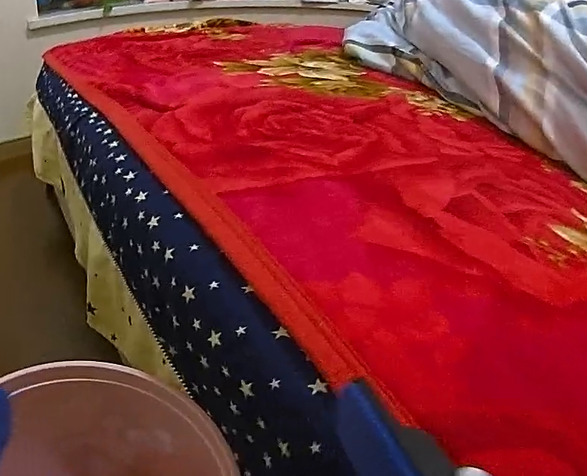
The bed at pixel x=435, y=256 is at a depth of 27.5 centimeters.
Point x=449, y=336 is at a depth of 22.0 centimeters.
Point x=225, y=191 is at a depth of 33.5 centimeters.
